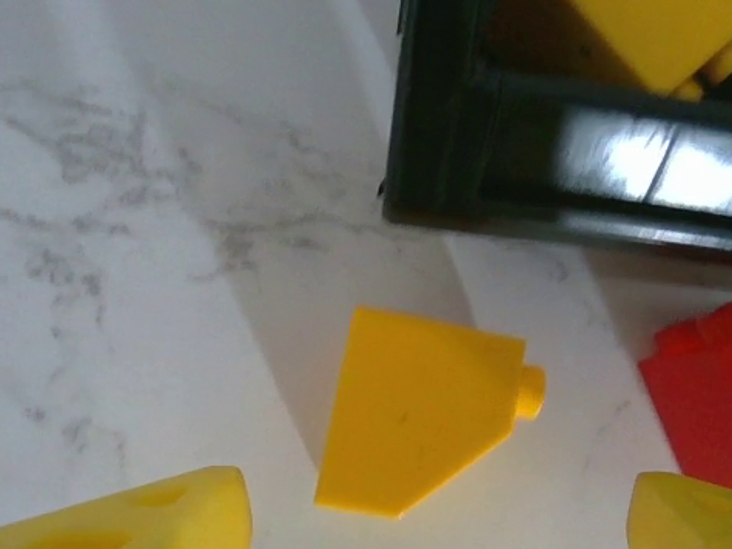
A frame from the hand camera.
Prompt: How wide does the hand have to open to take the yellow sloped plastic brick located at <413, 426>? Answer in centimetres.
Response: Best guess: 2.7 centimetres.

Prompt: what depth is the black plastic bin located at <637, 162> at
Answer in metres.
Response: It's 0.100 metres away.

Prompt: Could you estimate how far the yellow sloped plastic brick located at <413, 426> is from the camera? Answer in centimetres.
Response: I'd say 9.4 centimetres.

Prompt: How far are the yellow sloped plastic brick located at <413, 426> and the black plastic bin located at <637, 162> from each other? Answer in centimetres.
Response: 5.7 centimetres or so.

